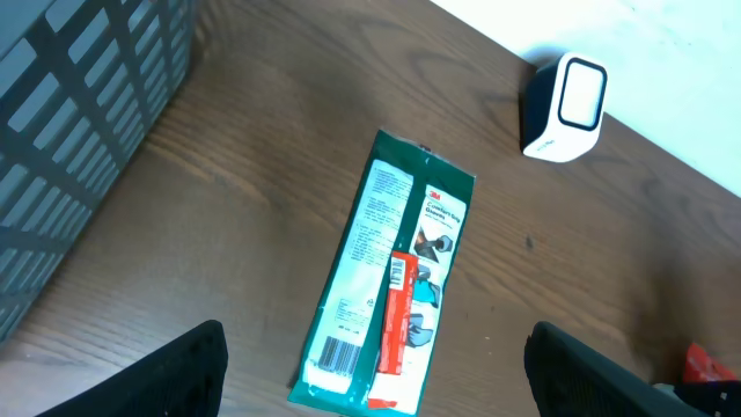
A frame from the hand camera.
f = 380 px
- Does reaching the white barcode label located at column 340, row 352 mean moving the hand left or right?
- I'd say left.
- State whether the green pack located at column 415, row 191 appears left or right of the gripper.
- I'd say right.
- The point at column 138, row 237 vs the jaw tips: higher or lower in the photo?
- The point at column 138, row 237 is higher in the photo.
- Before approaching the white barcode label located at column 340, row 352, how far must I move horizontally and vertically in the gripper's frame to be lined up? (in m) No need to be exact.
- It's 0.03 metres left and 0.22 metres down.
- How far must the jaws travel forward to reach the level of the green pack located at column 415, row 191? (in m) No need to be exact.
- Roughly 0.33 metres.
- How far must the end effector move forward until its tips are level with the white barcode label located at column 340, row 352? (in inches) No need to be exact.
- Close to 8 inches.
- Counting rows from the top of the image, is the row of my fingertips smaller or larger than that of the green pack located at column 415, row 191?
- The row number is larger for the fingertips.
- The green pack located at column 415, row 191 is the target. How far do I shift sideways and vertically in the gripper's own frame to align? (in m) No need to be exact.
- Shift 0.05 metres right and 0.10 metres down.
